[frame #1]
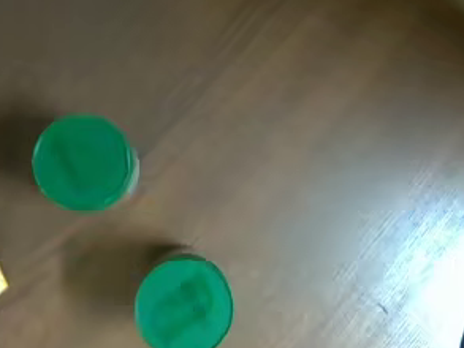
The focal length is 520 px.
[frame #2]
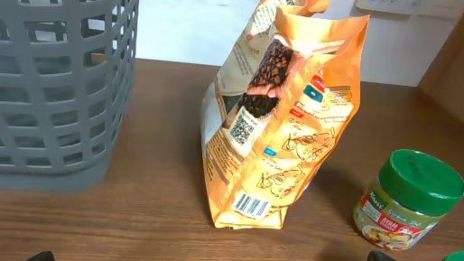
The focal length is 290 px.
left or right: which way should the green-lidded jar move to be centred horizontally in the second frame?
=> Left
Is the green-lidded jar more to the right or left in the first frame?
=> Left
